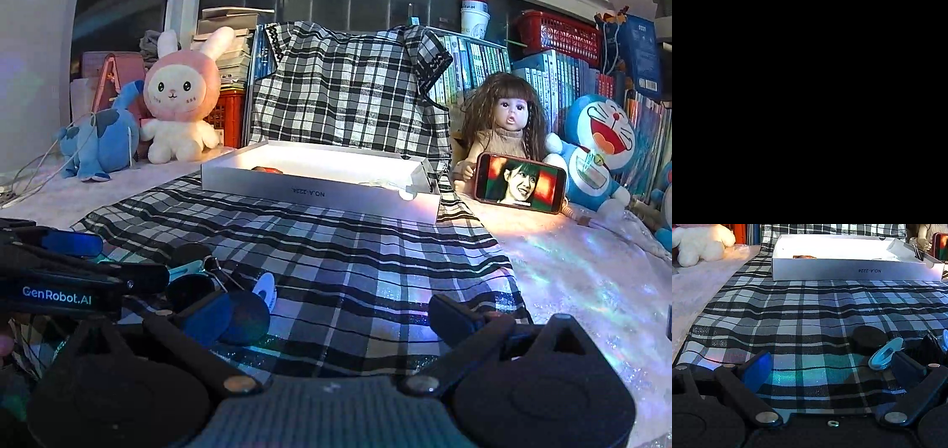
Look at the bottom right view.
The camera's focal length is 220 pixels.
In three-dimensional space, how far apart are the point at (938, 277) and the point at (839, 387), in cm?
30.5 cm

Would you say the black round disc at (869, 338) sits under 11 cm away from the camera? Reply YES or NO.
NO

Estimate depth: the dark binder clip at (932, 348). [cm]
15.3 cm

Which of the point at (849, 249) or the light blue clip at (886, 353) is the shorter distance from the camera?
the light blue clip at (886, 353)

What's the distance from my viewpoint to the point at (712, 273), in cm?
36.9 cm

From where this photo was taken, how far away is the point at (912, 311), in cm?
24.6 cm

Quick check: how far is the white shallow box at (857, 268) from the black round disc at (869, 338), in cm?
16.7 cm

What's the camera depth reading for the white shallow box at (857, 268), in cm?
31.9 cm

